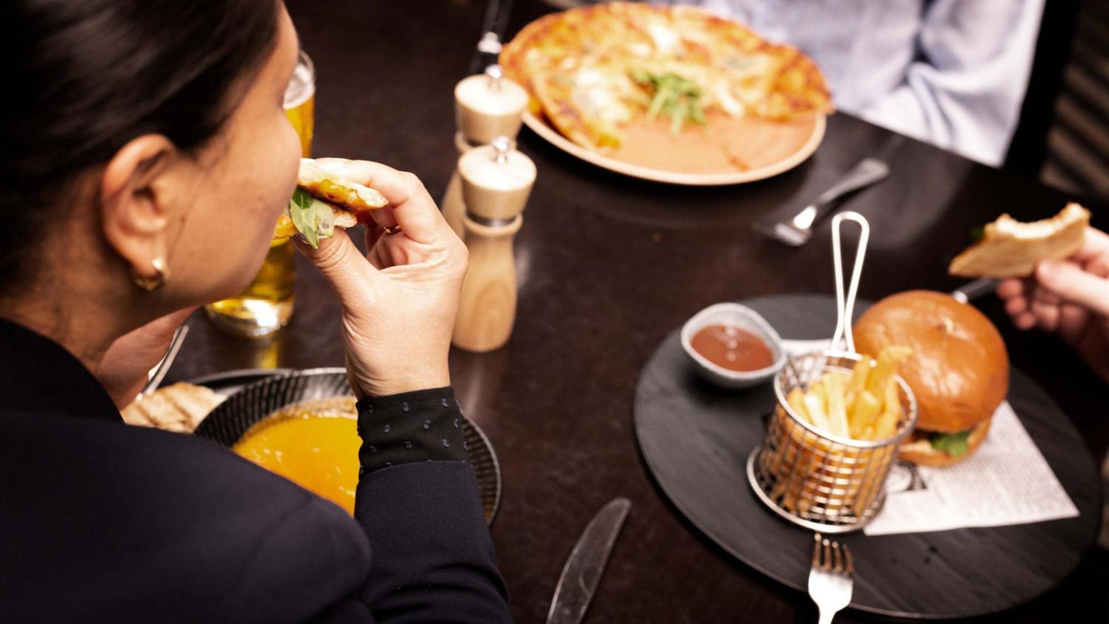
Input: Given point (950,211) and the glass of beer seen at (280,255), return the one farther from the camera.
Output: Point (950,211)
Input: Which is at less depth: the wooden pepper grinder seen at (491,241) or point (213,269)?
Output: Point (213,269)
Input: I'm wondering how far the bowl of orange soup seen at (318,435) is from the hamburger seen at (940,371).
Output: 38.1 centimetres
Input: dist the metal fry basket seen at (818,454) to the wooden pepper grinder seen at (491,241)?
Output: 24.6 centimetres
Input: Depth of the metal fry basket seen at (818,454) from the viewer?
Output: 85.3 centimetres
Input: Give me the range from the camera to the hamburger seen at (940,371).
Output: 91.2 centimetres
